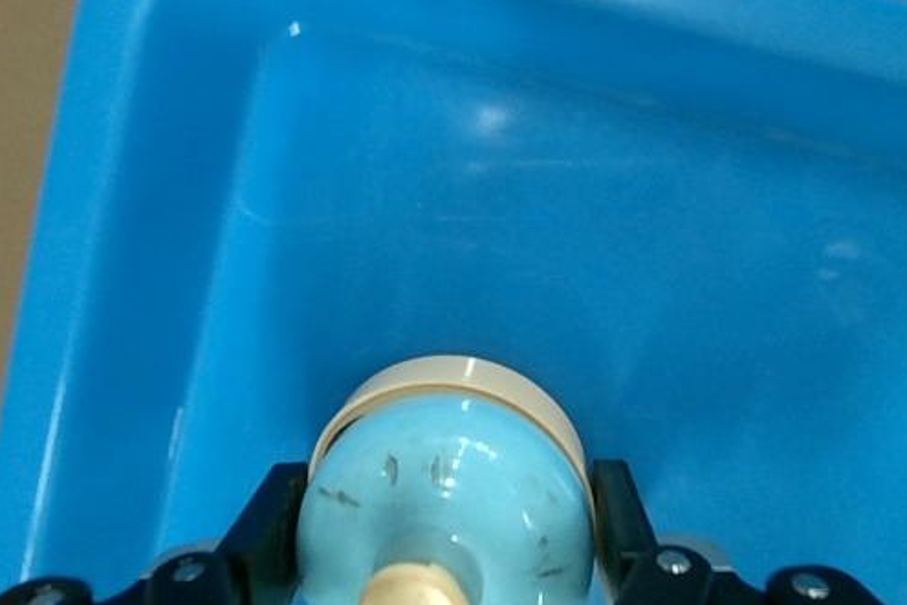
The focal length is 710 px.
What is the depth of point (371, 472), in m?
0.126
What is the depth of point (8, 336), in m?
0.175
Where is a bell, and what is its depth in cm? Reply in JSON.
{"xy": [448, 495], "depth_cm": 12.2}
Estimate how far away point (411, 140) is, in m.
0.157
